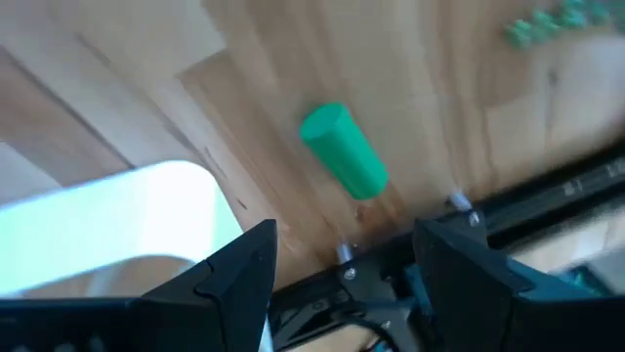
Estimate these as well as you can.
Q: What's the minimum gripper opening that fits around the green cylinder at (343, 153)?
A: 3.0 centimeters
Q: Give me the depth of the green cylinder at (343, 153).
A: 18.8 centimeters
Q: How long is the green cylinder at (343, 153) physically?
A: 7.0 centimeters
